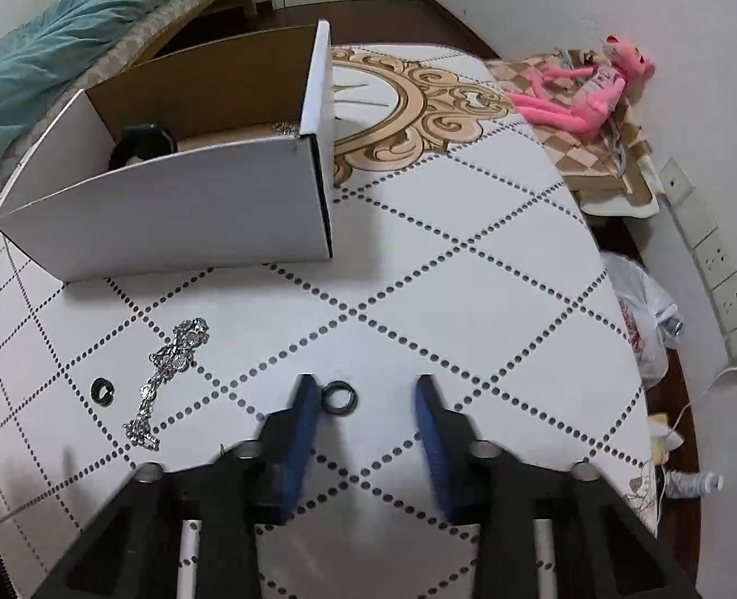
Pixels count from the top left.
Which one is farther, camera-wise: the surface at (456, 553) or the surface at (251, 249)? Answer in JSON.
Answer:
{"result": "surface at (251, 249)"}
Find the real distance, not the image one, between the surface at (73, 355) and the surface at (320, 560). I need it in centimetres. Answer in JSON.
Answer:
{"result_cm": 15.9}
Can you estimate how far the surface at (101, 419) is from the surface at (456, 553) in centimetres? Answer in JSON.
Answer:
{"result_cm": 16.5}
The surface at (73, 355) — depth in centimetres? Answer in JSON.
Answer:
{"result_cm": 13.1}
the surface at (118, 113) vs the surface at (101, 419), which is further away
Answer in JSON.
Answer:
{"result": "surface at (118, 113)"}
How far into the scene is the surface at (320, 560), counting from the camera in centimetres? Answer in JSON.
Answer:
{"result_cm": 9.9}
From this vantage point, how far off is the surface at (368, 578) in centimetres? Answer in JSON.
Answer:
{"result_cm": 9.5}
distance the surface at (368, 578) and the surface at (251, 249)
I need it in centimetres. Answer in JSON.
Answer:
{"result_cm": 14.3}
